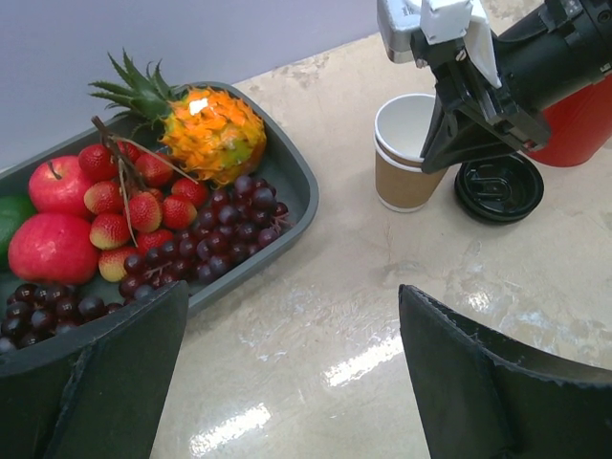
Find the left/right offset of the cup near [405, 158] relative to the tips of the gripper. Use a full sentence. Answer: To be in line with the cup near [405, 158], the fingertips should slide 0.094 meters to the right.
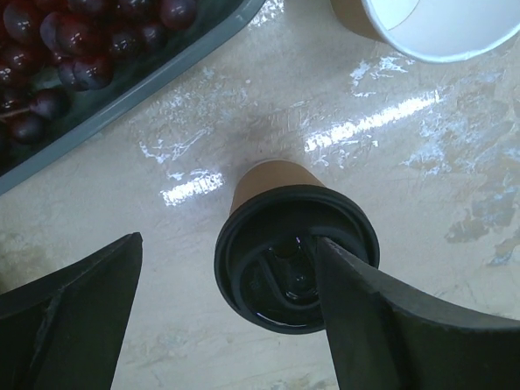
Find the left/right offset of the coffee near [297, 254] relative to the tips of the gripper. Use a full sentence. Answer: To be in line with the coffee near [297, 254], the fingertips should slide 0.034 meters to the right.
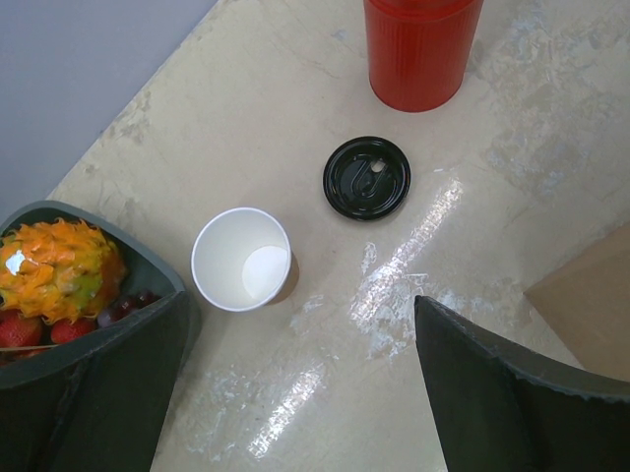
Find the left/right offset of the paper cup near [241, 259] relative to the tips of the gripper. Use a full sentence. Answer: To be in line with the paper cup near [241, 259], the fingertips should slide 0.073 meters to the left.
